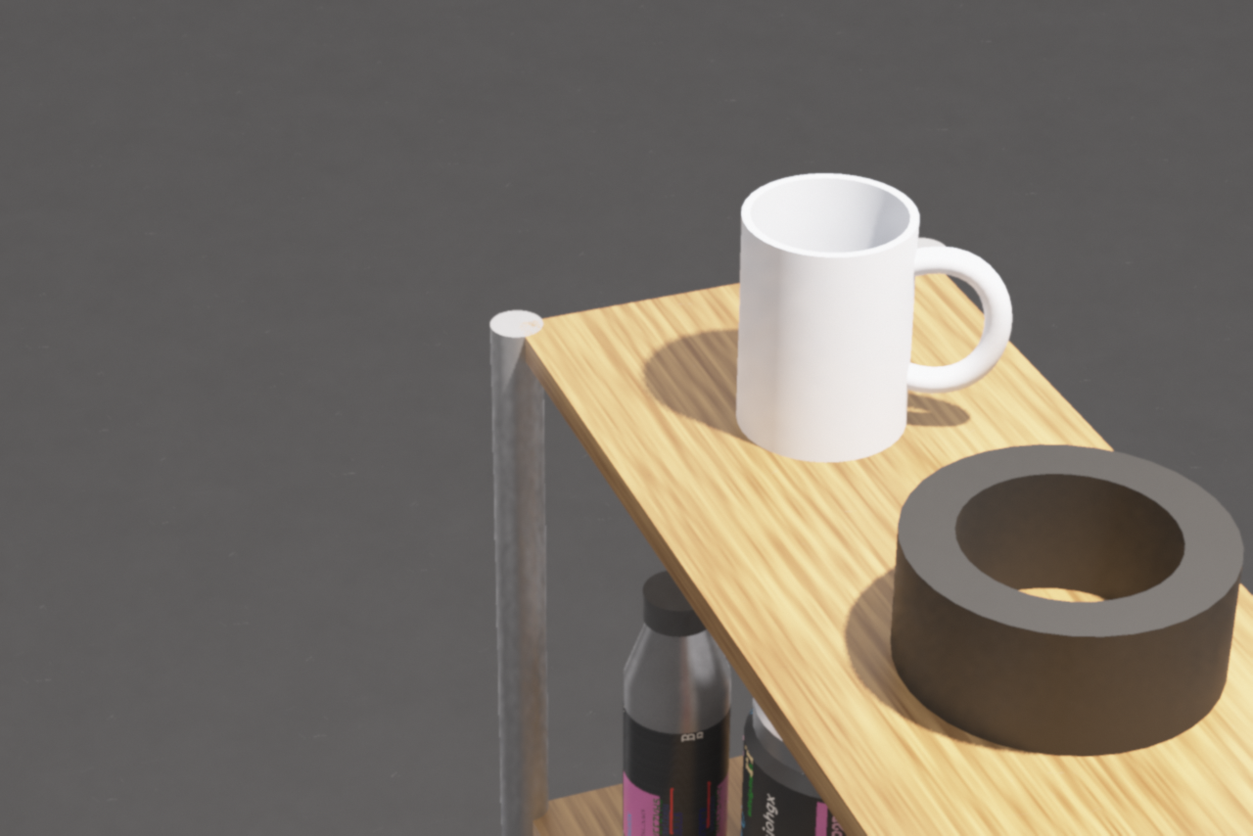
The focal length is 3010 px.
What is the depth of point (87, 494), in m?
2.485
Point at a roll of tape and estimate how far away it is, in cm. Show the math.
Location: (1062, 649)
Endpoints: (894, 581), (1235, 619)
Size in pixels = sqrt((1235 - 894)^2 + (619 - 581)^2) = 343 px
Physical size ≈ 11.1 cm
Depth = focal length * physical size / size in pixels = 3010 * 11.1 / 343 = 97.4 cm
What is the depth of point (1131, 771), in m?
0.969
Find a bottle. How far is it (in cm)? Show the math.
Location: (674, 721)
Endpoints: (624, 703), (730, 703)
Size in pixels = 730 - 624 = 106 px
Physical size ≈ 4.5 cm
Depth = focal length * physical size / size in pixels = 3010 * 4.5 / 106 = 127.8 cm
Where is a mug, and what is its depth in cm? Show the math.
Location: (842, 317)
Endpoints: (740, 315), (1011, 323)
Size in pixels = sqrt((1011 - 740)^2 + (323 - 315)^2) = 271 px
Physical size ≈ 10.0 cm
Depth = focal length * physical size / size in pixels = 3010 * 10.0 / 271 = 111.1 cm
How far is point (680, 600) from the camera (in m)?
1.235
